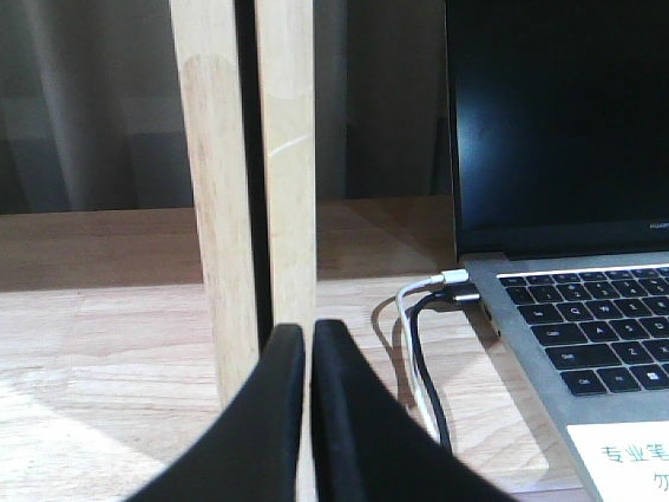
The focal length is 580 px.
Q1. distance camera the point at (437,380)
Report lengths in millimeters. Return JSON.
A1. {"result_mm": 342}

Q2. I need to know which of the point at (546,213) and the point at (471,388) is farther from the camera. Return JSON.
A2. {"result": "point at (546,213)"}

Q3. How far is the point at (56,467) from where the picture was taken? Report lengths in millimeters. Return JSON.
A3. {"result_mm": 286}

Q4. Tell me which of the point at (446,422) and the point at (6,324) is more distant from the lens. Return JSON.
A4. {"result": "point at (6,324)"}

Q5. How far off is the point at (471,388) from the point at (56,467)? Report lengths in millimeters. Return JSON.
A5. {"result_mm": 220}

Q6. What depth would a depth sensor at the camera report for the point at (388,318)? Report lengths in millimeters. Return JSON.
A6. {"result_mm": 389}

Q7. Roughly how far is the point at (6,324) from the point at (546,213) in the actual scene? Report lengths in millimeters. Return JSON.
A7. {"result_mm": 380}

